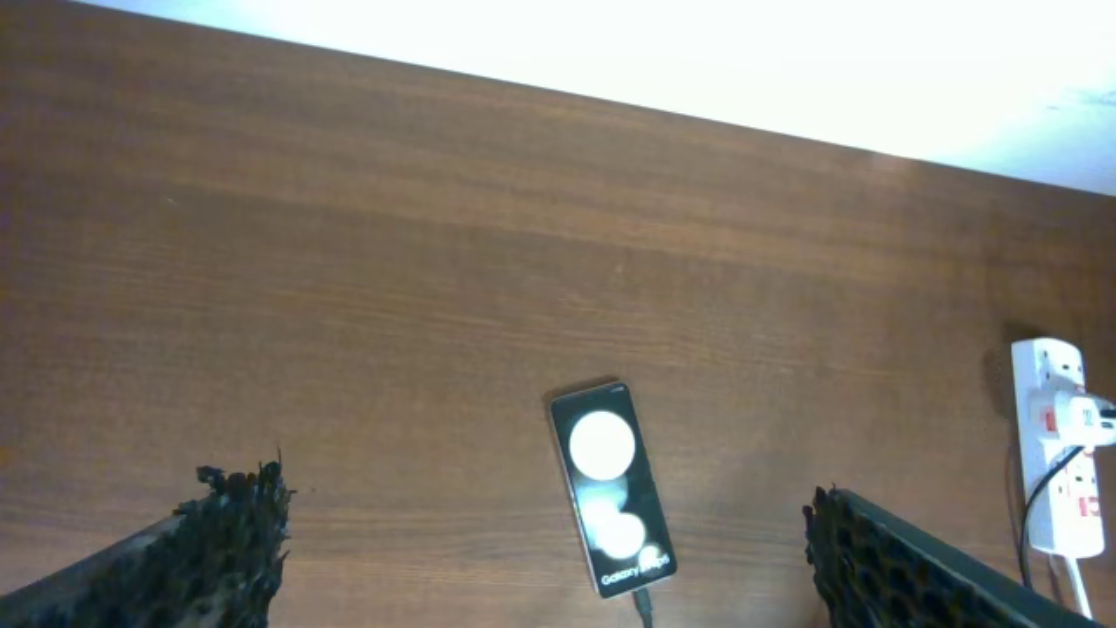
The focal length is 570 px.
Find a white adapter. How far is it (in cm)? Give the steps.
Position in the image: (1064, 424)
Edges: (1059, 340), (1077, 558)
Span in pixels = √((1077 − 1059)² + (558 − 340)²) = 219 px
Actual span ≈ 20.7 cm
Distance = focal length × actual span / span in pixels = 570 × 20.7 / 219 = 53.9 cm
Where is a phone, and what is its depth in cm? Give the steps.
Position in the image: (614, 496)
Edges: (584, 390), (639, 586)
Span in pixels = √((639 − 584)² + (586 − 390)²) = 204 px
Actual span ≈ 16.5 cm
Distance = focal length × actual span / span in pixels = 570 × 16.5 / 204 = 46.1 cm
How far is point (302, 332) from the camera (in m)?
0.452
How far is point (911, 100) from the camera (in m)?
0.519
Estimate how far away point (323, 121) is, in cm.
49.1
